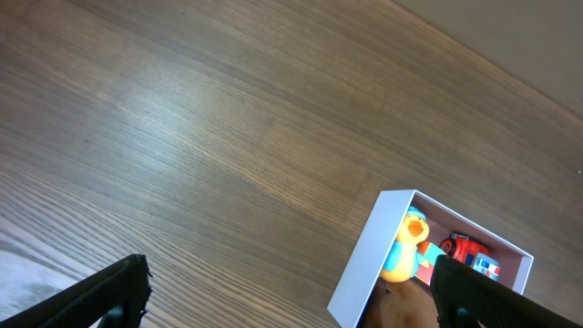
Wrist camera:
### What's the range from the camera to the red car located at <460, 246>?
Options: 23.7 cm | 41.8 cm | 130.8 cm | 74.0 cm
41.8 cm

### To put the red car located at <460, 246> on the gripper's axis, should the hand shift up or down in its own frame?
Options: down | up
down

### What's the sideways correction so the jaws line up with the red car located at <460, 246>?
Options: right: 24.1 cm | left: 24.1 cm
right: 24.1 cm

